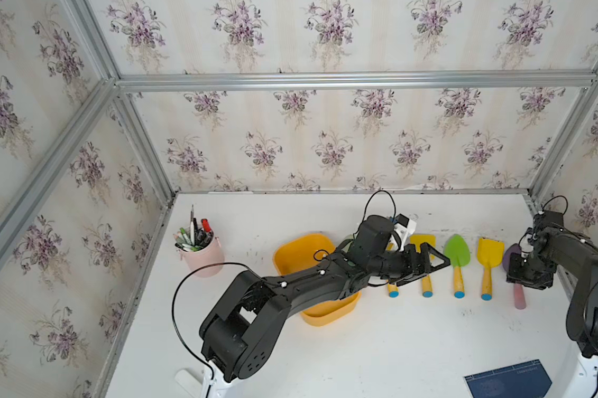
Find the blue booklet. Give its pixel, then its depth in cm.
(496, 394), 83.5 cm
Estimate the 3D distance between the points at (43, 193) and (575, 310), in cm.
91.1
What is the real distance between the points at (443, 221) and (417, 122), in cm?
30.5
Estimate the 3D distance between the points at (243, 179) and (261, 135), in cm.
17.8
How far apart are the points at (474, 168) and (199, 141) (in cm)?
83.8
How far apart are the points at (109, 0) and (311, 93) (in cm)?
48.3
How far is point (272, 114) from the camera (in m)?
1.063
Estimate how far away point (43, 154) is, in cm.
75.0
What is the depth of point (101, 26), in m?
0.874
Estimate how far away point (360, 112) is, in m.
1.070
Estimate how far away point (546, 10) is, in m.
0.877
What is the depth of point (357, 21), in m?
0.893
